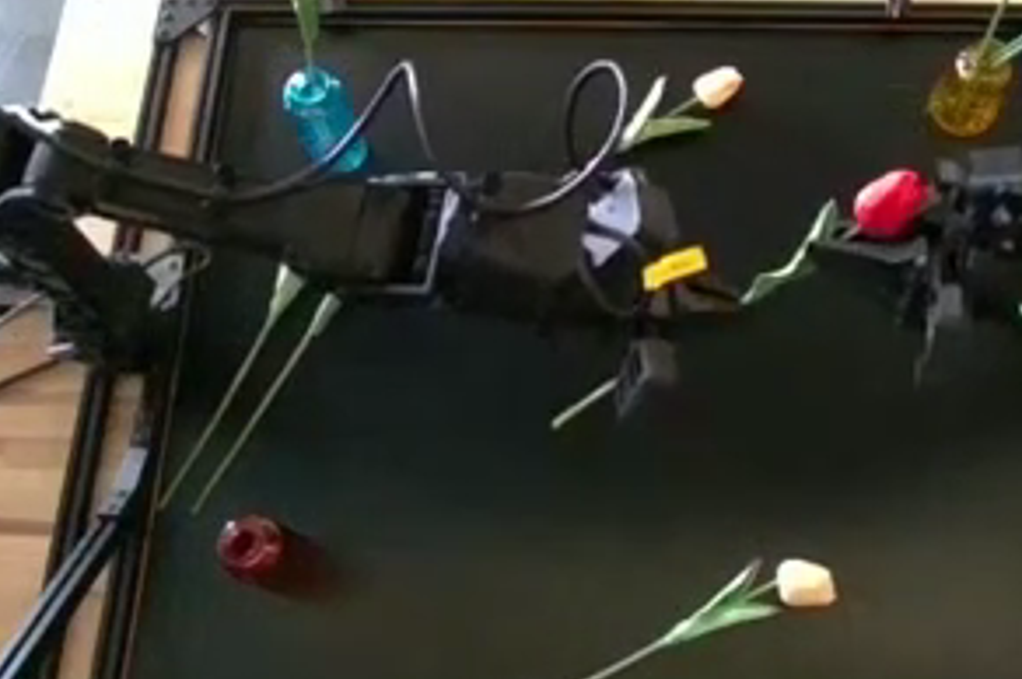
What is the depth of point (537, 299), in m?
0.69
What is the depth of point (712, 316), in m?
0.74
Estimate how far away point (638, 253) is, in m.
0.67
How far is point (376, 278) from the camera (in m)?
0.65
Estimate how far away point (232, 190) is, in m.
0.66
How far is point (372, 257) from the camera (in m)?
0.66
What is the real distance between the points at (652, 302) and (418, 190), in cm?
16.1
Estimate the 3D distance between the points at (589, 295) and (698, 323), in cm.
8.8
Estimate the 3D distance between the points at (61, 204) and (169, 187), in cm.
6.0
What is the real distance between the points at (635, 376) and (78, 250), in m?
0.44
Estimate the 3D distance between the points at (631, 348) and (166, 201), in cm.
28.5
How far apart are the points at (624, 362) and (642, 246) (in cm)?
7.2
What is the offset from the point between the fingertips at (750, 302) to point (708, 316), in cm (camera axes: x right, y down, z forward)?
-3.0, 0.8, -1.4
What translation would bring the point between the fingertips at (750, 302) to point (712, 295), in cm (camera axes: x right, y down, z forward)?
-2.8, -0.7, -2.2
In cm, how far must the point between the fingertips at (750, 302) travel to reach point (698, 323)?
4.1
